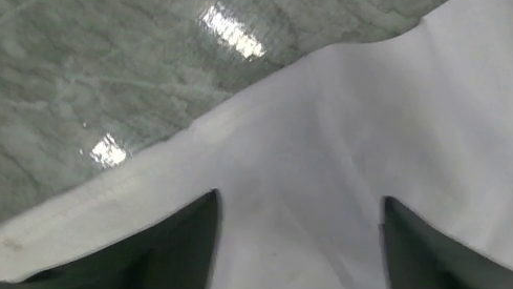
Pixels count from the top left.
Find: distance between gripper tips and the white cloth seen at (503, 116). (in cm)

About 12.0 cm straight-line.

